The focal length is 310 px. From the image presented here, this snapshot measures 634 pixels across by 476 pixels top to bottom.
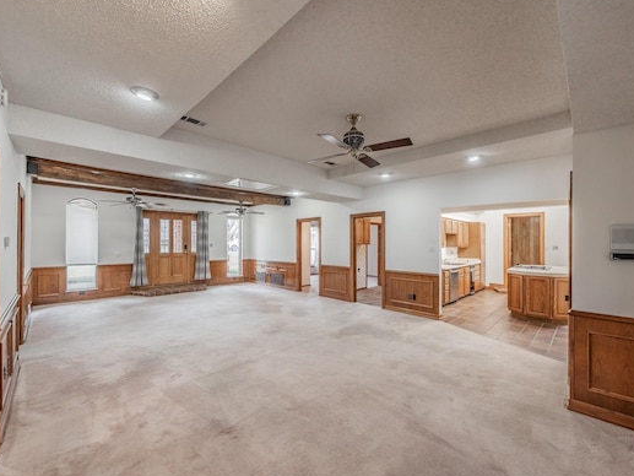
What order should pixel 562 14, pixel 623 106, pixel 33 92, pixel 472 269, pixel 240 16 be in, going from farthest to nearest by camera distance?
1. pixel 472 269
2. pixel 33 92
3. pixel 623 106
4. pixel 240 16
5. pixel 562 14

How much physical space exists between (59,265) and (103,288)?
1074mm

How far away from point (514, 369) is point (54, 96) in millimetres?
5316

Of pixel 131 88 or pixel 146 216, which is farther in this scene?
pixel 146 216

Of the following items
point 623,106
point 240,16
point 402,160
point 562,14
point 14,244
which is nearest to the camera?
point 562,14

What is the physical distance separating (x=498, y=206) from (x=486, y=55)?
325cm

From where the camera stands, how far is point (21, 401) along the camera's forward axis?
105 inches

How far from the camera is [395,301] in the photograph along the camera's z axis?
6.22m

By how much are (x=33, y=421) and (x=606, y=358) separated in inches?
185

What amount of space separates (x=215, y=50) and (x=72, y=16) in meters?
0.77

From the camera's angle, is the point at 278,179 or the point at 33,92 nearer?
the point at 33,92

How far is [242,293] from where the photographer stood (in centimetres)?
821

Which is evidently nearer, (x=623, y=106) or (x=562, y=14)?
(x=562, y=14)

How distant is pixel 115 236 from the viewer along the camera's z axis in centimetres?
795

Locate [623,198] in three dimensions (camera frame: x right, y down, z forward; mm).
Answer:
(2490, -321, 2486)

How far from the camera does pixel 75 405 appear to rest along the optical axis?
2635 mm

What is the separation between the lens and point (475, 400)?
2706 mm

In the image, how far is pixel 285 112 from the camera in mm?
3462

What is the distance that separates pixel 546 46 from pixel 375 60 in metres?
1.23

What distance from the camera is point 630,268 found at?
2.45m

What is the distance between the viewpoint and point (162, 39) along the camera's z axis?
6.37 feet

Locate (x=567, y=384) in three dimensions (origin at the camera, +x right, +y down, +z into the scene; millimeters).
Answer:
(2511, 1473, 3038)

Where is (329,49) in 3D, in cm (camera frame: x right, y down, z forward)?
(9, -143, 236)
